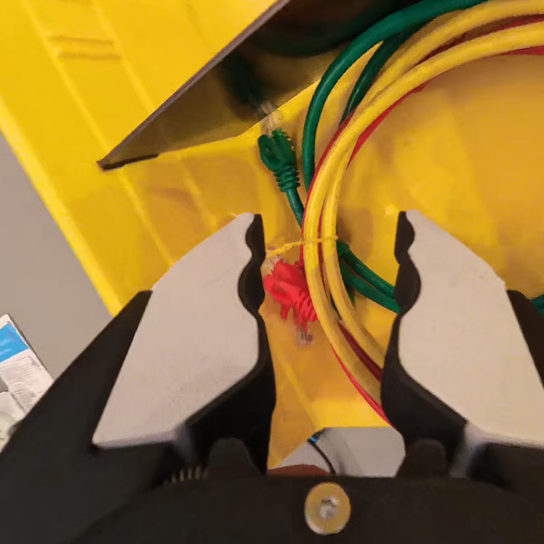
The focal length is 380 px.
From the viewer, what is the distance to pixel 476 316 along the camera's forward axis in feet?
0.255

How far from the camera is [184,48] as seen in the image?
18.2 cm

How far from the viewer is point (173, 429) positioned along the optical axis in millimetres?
67

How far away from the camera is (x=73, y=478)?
6.4 centimetres

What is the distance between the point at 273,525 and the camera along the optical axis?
0.165 ft

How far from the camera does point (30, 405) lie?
82.4cm

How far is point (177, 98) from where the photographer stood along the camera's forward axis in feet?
0.367

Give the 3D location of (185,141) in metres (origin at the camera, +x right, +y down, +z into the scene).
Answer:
(-0.033, -0.055, 0.158)

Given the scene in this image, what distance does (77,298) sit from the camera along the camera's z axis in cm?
52.7

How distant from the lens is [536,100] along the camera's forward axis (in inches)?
4.66

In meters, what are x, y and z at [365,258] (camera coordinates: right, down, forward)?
(0.050, -0.008, 0.189)
